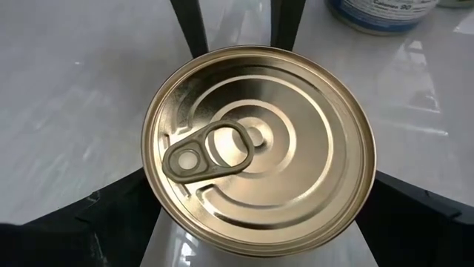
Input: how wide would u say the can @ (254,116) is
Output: Edge to edge, the can @ (254,116) spans 8.0 centimeters.
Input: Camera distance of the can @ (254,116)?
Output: Along the camera's viewing axis, the can @ (254,116) is 9.2 centimeters out.
